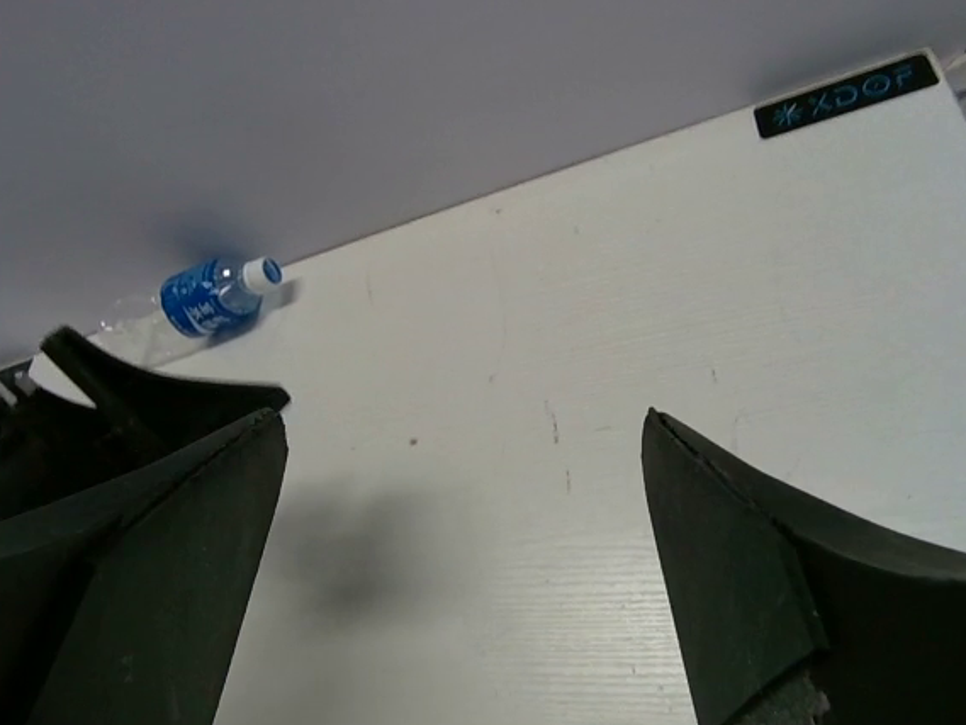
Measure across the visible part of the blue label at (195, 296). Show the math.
Actual size ≈ 6.3 cm
Edge pixels: (183, 272), (213, 332)
Apparent size = √((213 - 183)² + (332 - 272)²) = 67 px
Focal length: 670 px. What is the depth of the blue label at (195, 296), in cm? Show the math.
Depth = focal length · actual size / apparent size = 670 · 6.3 / 67 = 63.0 cm
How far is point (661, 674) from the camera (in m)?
0.34
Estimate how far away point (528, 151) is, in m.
0.53
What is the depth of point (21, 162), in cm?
55.5
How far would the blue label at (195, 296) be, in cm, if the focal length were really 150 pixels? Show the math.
Depth = focal length · actual size / apparent size = 150 · 6.3 / 67 = 14.1 cm
